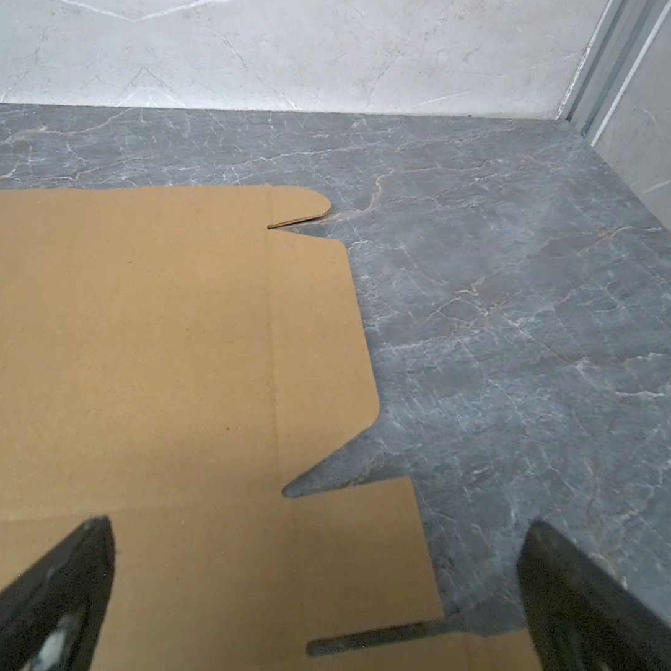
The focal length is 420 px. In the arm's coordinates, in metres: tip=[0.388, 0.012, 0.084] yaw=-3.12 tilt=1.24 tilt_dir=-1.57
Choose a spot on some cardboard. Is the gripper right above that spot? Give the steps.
Cardboard: at (39, 378)
Going straight down, the gripper lands at: (312, 610)
Offset right in the picture: about -0.133 m
Offset up in the picture: about 0.083 m
Picture right, in the arm's axes = (cos(yaw), sin(yaw)) = (cos(-3.12), sin(-3.12)) = (-1.000, -0.022)
Picture up, in the arm's axes = (-sin(yaw), cos(yaw)) = (0.022, -1.000)
Move = offset right * picture right + offset up * picture up = -0.133 * (-1.000, -0.022) + 0.083 * (0.022, -1.000) = (0.135, -0.080) m
Target = tip + move = (0.388, 0.012) + (0.135, -0.080) = (0.523, -0.068) m
Distance to move = sqrt(0.135^2 + (-0.080)^2) = 0.157 m
Lined up (within 0.02 m)? 0.157 >= 0.02, so no
